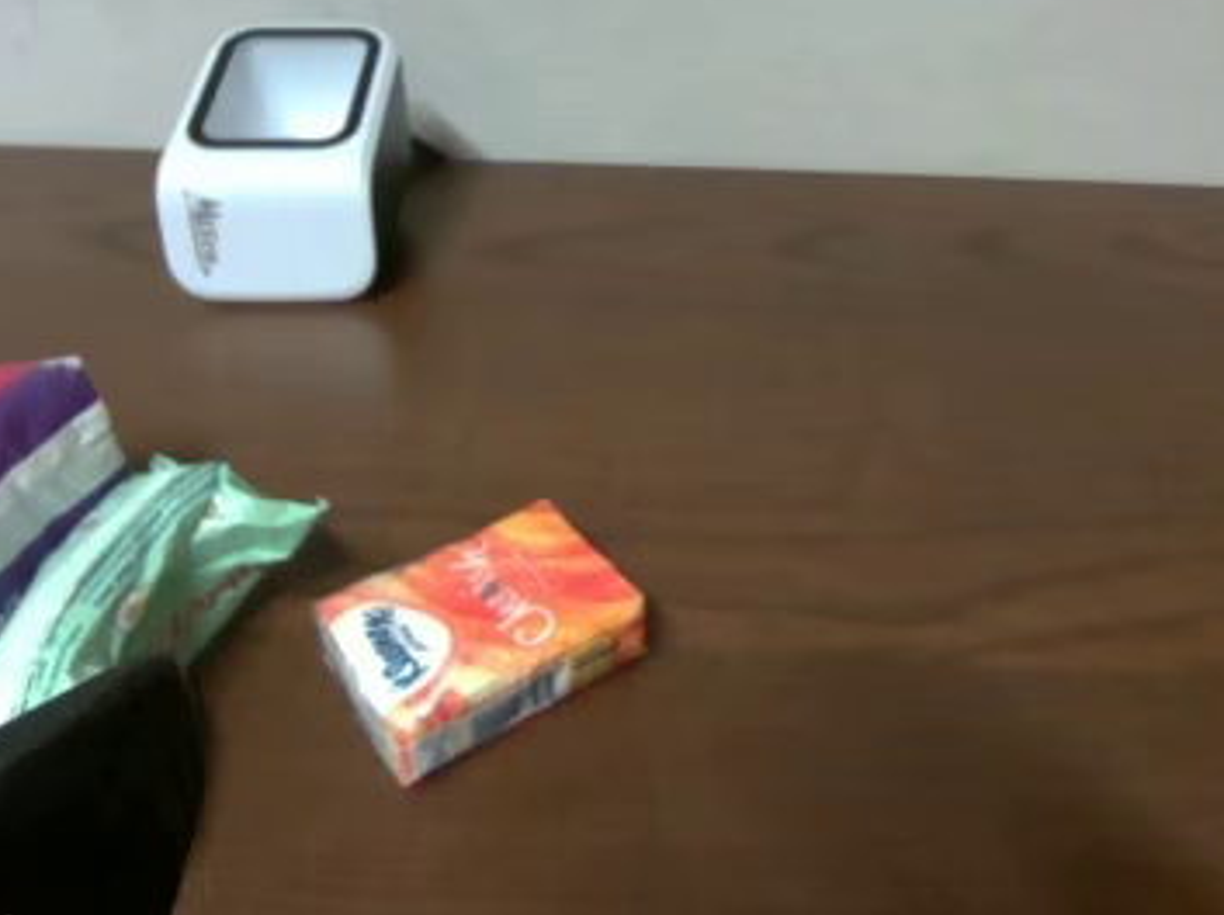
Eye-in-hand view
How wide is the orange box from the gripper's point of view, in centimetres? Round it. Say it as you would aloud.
Seven centimetres
